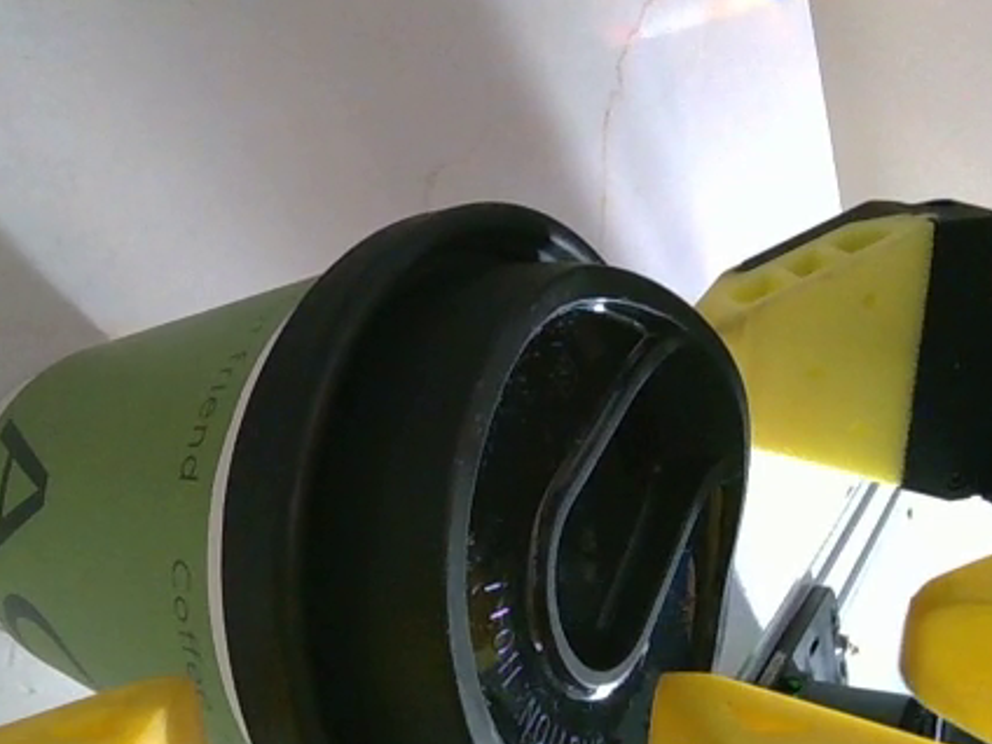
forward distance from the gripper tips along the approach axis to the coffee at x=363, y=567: 6 mm
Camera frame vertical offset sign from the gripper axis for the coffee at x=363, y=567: up
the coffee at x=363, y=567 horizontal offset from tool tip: 6 mm to the left
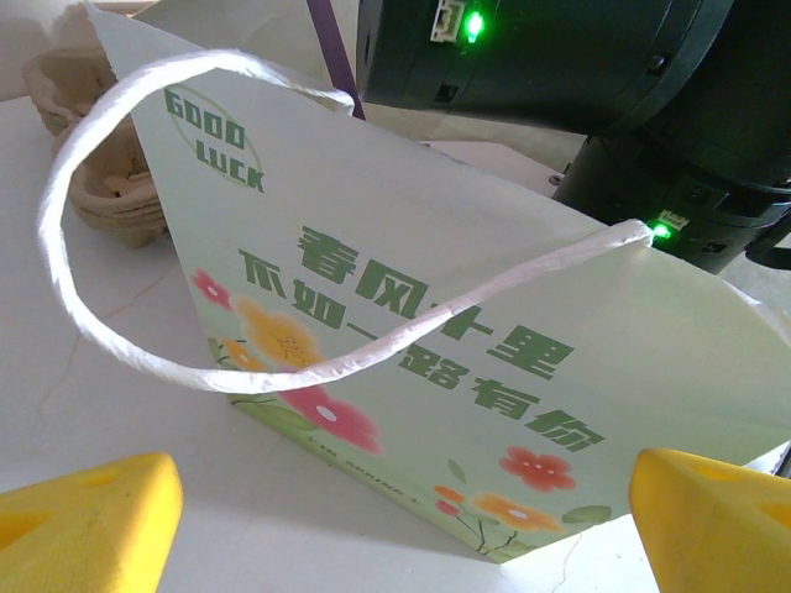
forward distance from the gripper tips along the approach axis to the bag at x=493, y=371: 53 mm
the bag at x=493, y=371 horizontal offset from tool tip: 27 mm to the right
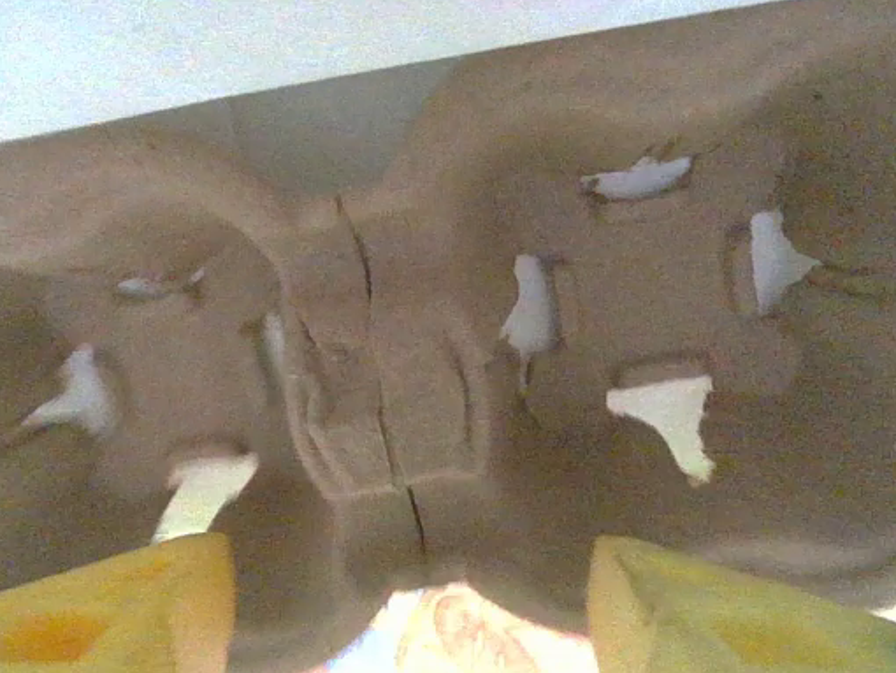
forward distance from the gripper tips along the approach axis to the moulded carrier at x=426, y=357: 31 mm
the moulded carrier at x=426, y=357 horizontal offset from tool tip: 2 mm to the right
